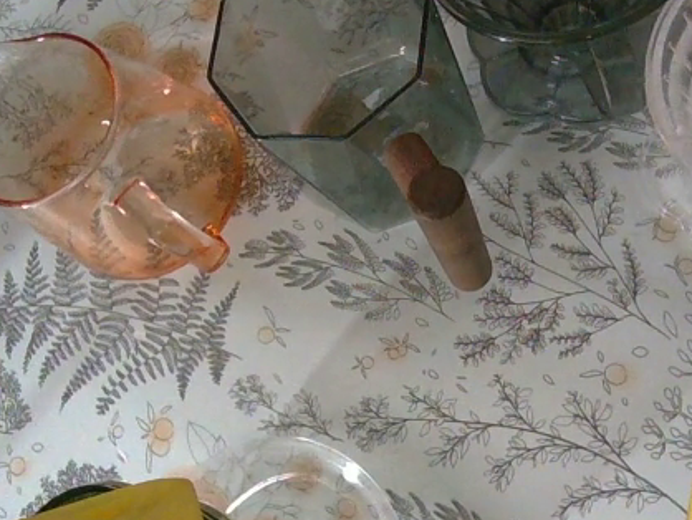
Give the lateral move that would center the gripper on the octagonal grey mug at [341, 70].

45 mm to the left

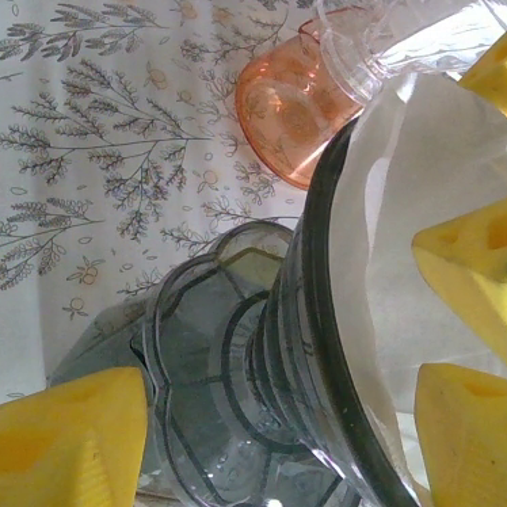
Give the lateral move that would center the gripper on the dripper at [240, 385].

11 mm to the left

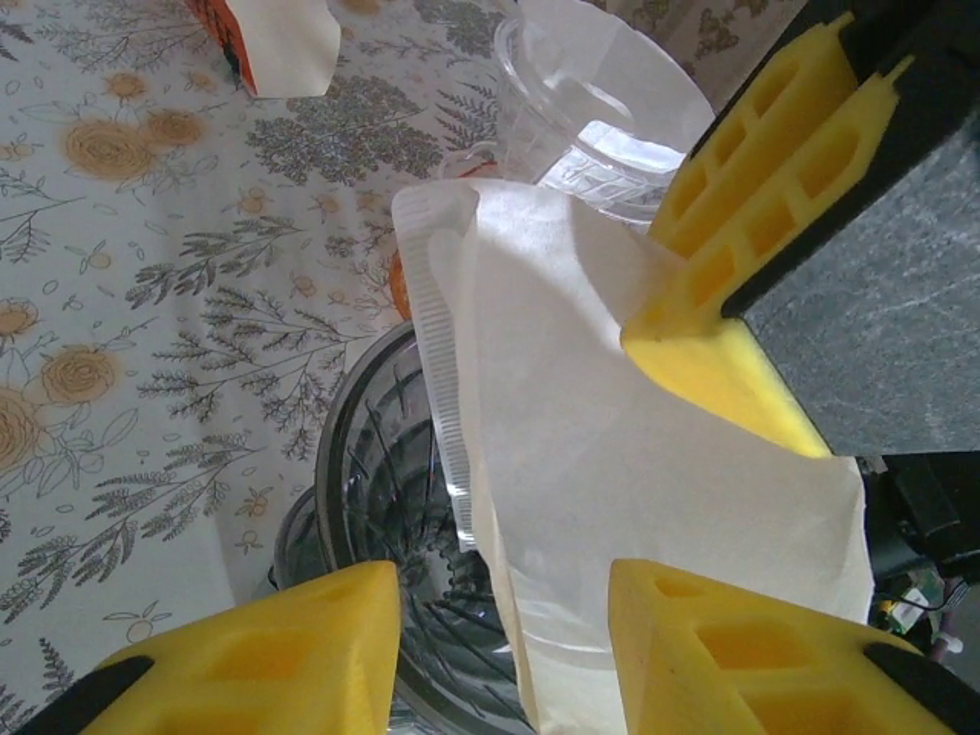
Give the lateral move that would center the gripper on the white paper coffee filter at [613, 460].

22 mm to the right

